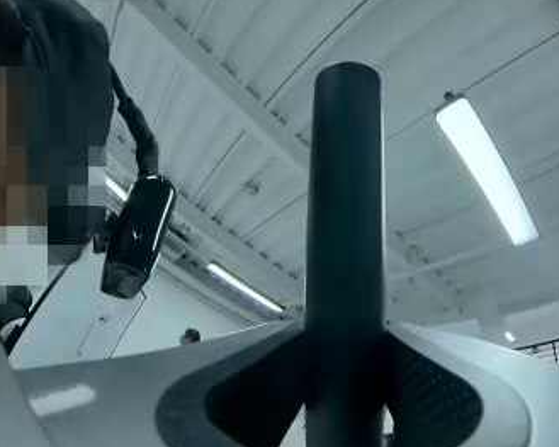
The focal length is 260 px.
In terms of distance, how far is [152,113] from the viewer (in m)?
2.271

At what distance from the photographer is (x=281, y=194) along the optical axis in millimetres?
2274

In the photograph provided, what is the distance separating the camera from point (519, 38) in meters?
0.705

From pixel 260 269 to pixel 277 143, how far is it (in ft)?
6.190

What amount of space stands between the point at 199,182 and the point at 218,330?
2.608 metres

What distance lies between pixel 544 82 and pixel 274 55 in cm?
159.8

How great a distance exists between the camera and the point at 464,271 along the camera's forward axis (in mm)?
1987

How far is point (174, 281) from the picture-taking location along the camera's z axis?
410.3cm

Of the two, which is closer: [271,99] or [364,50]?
[364,50]

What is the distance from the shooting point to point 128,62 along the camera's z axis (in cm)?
197.3

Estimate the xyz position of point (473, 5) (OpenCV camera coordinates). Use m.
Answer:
(0.857, -1.052, 0.735)

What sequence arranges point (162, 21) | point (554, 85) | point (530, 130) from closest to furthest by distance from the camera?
1. point (554, 85)
2. point (530, 130)
3. point (162, 21)

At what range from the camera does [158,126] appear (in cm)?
235.7

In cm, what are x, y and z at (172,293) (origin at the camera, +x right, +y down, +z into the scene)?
(-168.6, 107.9, 403.0)

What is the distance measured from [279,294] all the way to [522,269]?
305.6cm

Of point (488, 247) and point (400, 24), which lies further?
point (488, 247)

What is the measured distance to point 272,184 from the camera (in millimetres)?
2233

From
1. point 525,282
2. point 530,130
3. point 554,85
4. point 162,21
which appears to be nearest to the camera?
point 554,85

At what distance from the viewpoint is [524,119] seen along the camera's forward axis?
0.946 metres

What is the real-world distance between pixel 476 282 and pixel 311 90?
2.335m

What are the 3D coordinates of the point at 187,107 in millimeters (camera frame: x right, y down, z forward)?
(-795, -930, 2044)

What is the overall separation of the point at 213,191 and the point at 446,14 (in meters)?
2.439

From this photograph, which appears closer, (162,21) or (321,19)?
(321,19)
